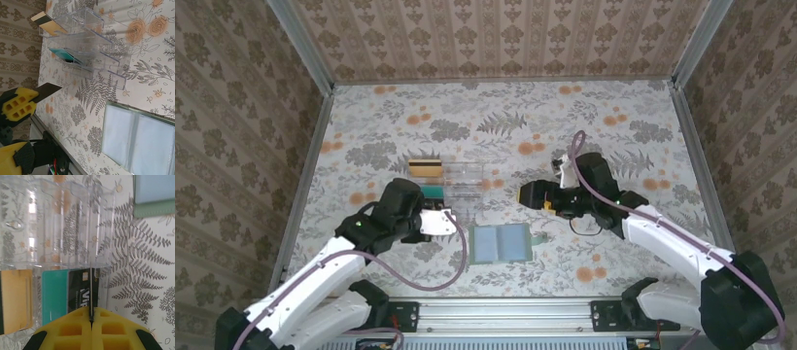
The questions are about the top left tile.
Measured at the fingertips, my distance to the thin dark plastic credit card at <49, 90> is twenty-two centimetres.
